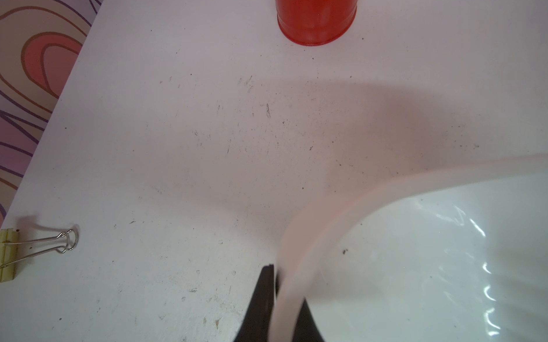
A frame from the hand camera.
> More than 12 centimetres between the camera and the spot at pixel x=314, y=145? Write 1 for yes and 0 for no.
1
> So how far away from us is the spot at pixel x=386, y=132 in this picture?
18.6 centimetres, roughly.
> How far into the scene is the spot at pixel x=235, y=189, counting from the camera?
Approximately 20.1 centimetres.
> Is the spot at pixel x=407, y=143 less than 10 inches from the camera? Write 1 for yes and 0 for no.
1
